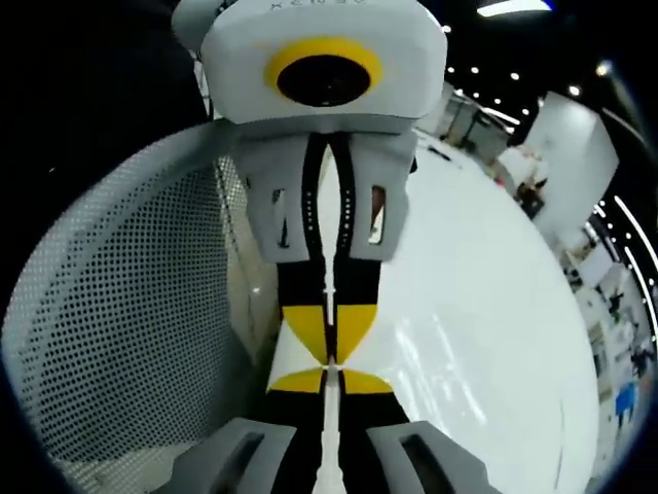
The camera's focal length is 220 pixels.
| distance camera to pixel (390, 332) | 22 cm |
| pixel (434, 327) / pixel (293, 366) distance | 17 cm |
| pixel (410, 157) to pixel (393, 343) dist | 19 cm |
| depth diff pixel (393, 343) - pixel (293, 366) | 4 cm |
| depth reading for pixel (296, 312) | 11 cm |
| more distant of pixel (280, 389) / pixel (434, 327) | pixel (434, 327) |
